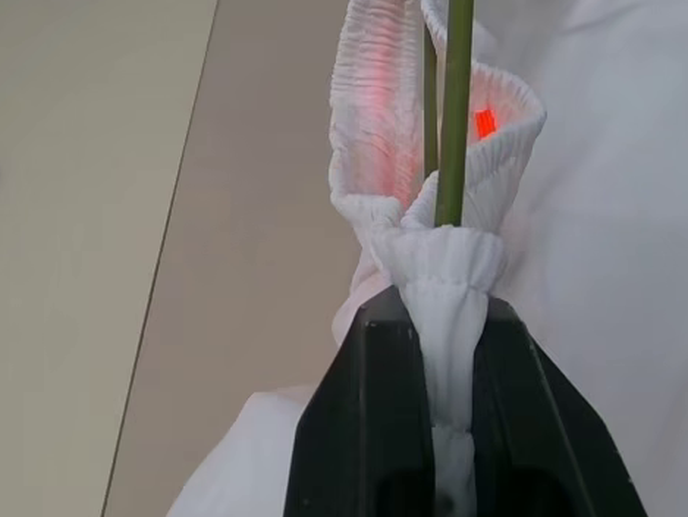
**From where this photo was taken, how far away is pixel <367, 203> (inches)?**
4.1 in

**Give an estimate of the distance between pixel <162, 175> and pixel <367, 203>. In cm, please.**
32.4 cm

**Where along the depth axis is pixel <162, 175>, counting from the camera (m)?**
0.399 m

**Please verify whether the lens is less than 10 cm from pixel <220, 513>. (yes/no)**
no

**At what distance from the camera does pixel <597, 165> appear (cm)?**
25.6 cm

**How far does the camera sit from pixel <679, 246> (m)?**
0.226 m

